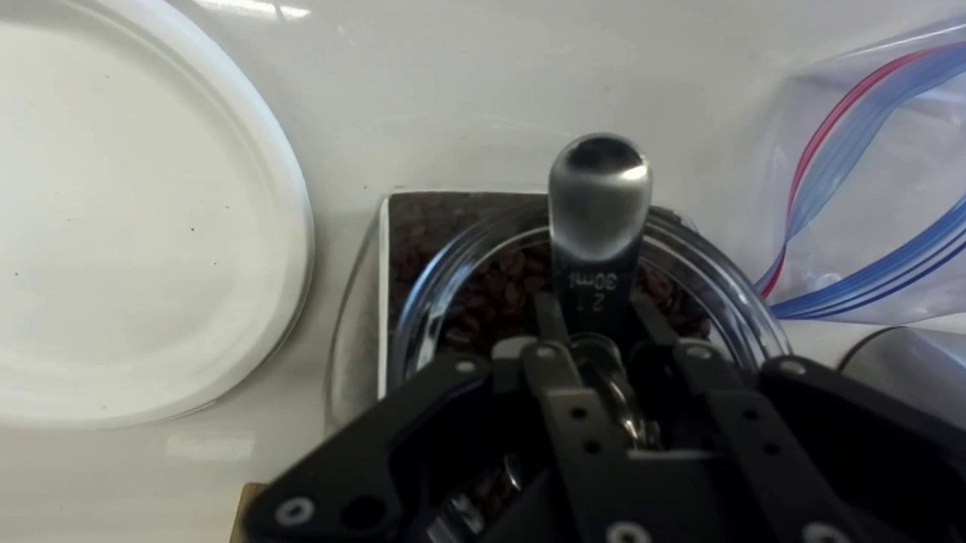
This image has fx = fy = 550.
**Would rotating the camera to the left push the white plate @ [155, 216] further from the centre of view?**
no

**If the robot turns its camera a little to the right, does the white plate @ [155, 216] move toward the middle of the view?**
no

